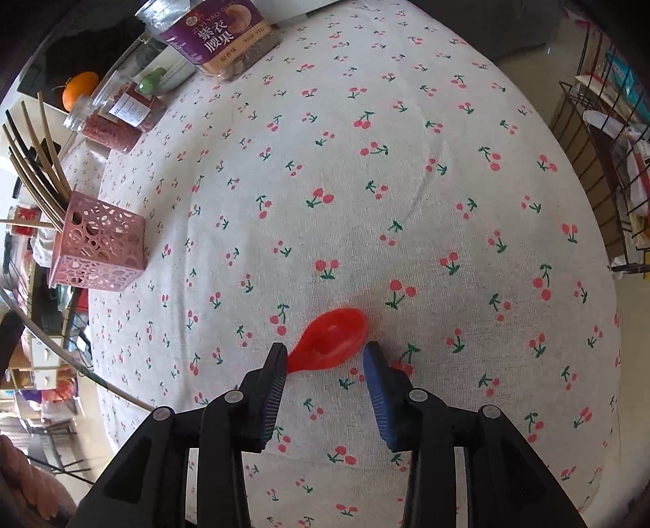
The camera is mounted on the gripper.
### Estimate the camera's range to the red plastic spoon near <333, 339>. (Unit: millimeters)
123

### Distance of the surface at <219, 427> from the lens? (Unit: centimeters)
6.2

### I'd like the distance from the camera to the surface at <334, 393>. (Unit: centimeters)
12.8

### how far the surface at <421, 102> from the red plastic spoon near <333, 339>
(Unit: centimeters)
16.5

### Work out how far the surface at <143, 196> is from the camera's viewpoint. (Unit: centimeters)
22.5

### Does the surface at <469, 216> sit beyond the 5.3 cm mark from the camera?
Yes.

